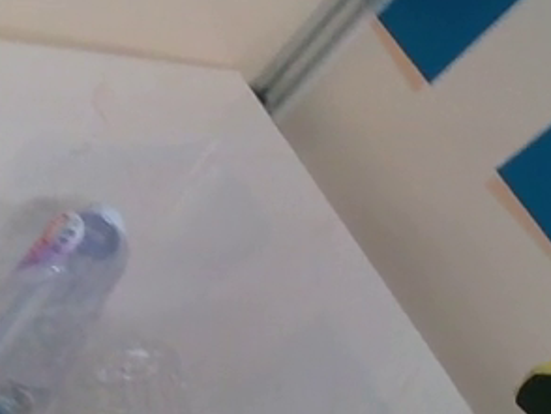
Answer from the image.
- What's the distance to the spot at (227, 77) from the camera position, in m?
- Approximately 0.794 m.
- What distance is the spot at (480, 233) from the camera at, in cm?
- Approximately 75.5 cm.
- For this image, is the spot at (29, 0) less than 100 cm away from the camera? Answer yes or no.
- Yes.
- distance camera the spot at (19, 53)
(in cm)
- Approximately 58.0 cm.
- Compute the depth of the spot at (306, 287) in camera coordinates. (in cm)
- Approximately 63.3 cm.
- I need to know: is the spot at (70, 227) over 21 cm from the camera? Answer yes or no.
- Yes.
